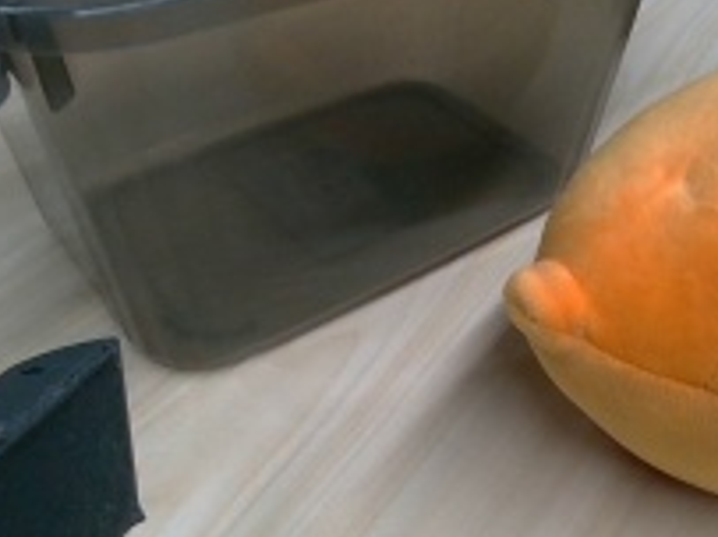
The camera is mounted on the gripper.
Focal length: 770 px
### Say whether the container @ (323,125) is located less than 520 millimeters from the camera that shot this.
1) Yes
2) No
1

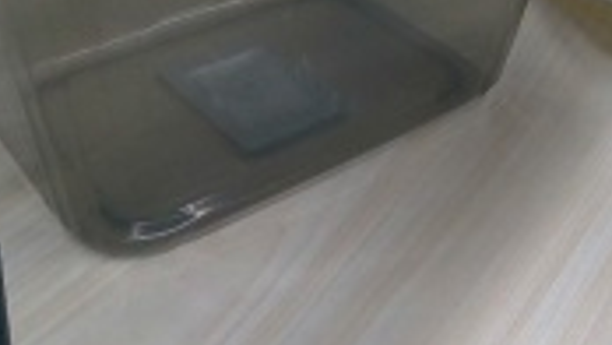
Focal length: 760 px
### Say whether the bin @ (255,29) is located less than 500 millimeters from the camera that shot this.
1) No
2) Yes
2

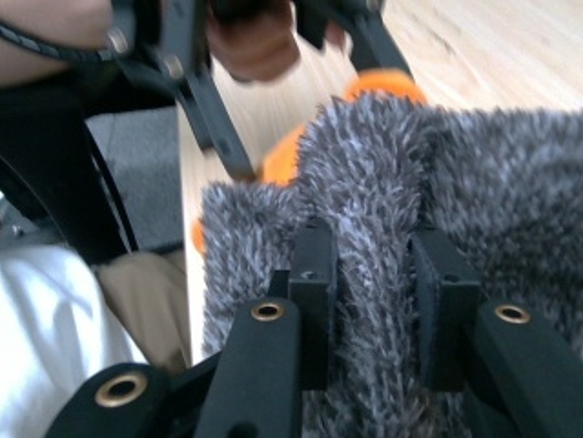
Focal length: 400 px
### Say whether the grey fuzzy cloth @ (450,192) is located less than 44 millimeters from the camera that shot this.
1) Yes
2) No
2

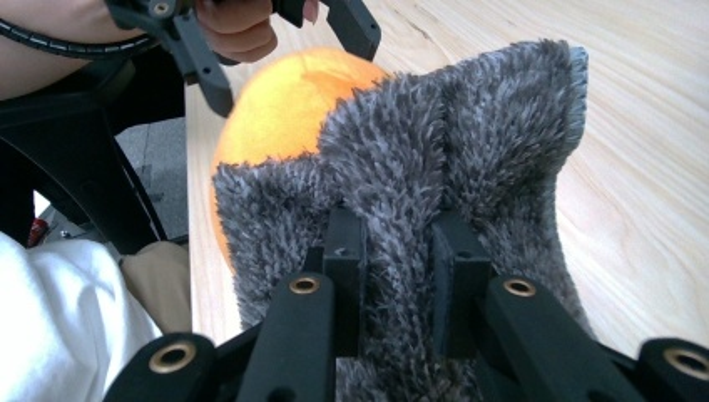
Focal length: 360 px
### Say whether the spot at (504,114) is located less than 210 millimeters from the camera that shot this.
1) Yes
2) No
1

